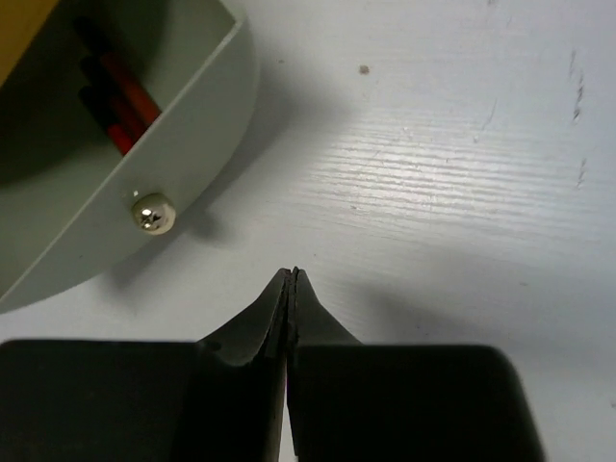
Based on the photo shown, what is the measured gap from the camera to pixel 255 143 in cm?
24.9

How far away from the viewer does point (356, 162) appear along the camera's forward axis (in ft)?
0.737

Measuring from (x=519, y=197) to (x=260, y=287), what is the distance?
6.33 inches

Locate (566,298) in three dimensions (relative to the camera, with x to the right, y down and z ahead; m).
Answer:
(0.129, 0.031, 0.187)

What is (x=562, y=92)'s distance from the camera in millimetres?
186

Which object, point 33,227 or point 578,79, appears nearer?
point 578,79

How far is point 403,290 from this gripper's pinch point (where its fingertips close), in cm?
9.1

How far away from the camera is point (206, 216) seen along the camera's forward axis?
0.264m

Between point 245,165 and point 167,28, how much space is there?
93 mm

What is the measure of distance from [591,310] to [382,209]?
115mm

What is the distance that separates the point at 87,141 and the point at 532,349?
0.314m

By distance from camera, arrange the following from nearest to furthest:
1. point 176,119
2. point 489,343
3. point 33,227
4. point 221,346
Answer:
point 221,346 < point 176,119 < point 489,343 < point 33,227

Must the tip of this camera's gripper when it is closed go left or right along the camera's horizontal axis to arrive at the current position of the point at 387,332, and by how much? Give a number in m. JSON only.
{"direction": "right", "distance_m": 0.052}

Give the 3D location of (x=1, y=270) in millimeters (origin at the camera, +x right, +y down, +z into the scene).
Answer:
(-184, 20, 223)

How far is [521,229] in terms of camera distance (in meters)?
0.194

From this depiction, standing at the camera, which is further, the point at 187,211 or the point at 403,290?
the point at 187,211

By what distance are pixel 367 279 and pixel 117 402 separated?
20.0 centimetres

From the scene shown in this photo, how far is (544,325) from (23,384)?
21.7cm

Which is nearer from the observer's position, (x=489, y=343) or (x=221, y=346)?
(x=221, y=346)

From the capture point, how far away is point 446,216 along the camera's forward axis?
8.14 inches

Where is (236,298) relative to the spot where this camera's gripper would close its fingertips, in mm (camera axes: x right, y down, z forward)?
(-43, 26, 107)

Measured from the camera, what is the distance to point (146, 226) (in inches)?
8.04

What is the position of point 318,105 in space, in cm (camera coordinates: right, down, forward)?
(0.6, -8.1, 23.3)

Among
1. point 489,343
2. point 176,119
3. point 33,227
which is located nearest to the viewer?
point 176,119

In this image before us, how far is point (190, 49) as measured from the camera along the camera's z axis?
222 mm

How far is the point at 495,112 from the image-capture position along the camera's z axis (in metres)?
0.197

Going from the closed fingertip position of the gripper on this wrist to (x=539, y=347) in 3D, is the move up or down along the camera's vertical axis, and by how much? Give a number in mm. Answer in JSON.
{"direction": "down", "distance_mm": 40}
